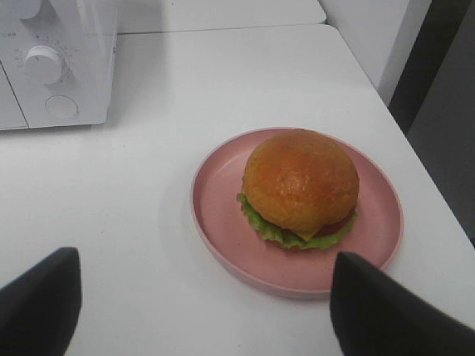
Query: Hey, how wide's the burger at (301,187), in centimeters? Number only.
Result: 9.3
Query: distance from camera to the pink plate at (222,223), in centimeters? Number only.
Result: 40.5
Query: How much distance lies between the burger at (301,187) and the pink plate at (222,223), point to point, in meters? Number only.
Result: 0.110
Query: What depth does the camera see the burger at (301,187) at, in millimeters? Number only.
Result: 320
